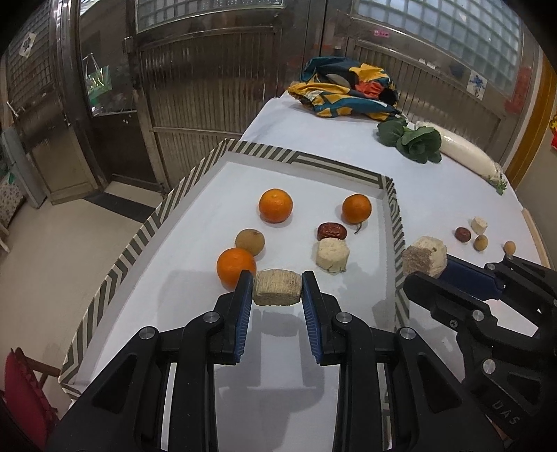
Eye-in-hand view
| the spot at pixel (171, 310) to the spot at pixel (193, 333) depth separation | 0.083 m |
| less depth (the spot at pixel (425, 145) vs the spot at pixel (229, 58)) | the spot at pixel (425, 145) |
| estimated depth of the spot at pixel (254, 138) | 0.358 m |
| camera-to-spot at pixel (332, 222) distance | 0.225 m |
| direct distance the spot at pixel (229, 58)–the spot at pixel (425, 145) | 0.659 m |
